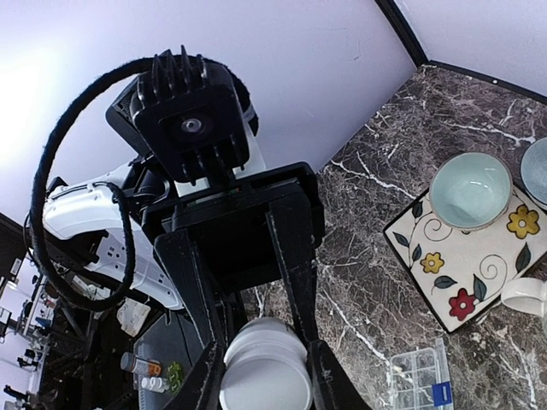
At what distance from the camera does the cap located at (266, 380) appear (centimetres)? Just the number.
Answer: 7.8
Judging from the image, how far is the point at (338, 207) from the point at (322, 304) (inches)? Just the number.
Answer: 7.8
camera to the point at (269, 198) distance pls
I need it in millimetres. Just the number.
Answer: 142
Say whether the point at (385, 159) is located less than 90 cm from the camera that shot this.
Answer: yes
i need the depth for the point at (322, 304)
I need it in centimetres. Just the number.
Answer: 48.1
